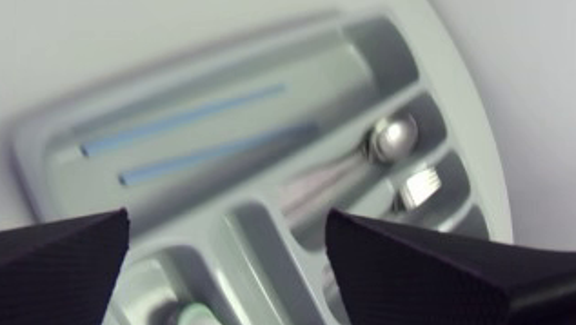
Operator: Between the spot at (391, 44) and the spot at (333, 322), what's closest to the camera? Answer in a sentence.
Robot: Of the spot at (391, 44) and the spot at (333, 322), the lower depth value goes to the spot at (333, 322).
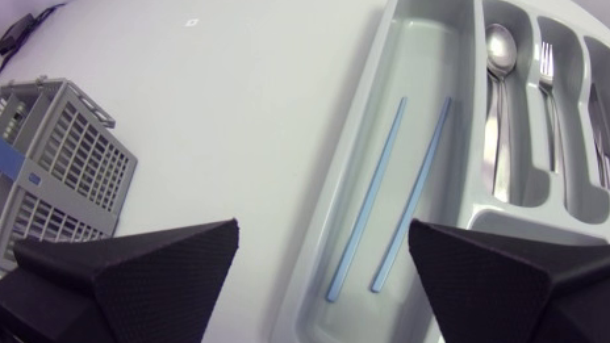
Operator: Between the spot at (113, 209) and the spot at (376, 22), what's closest to the camera? Answer in a sentence.
Robot: Of the spot at (113, 209) and the spot at (376, 22), the lower depth value goes to the spot at (113, 209).
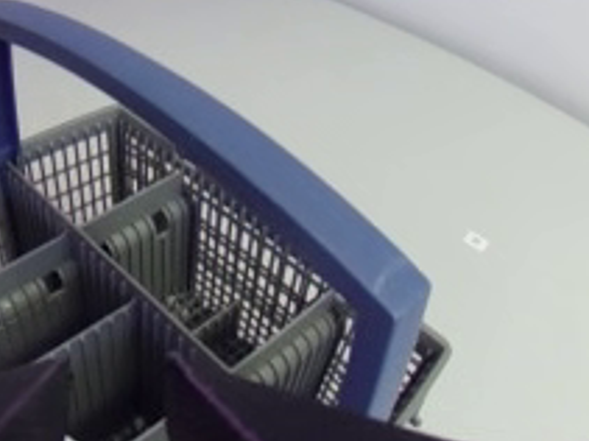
Operator: Between the spot at (160, 182) and the spot at (235, 146), what's closest to the camera? Answer in a sentence.
Robot: Of the spot at (160, 182) and the spot at (235, 146), the lower depth value goes to the spot at (235, 146).
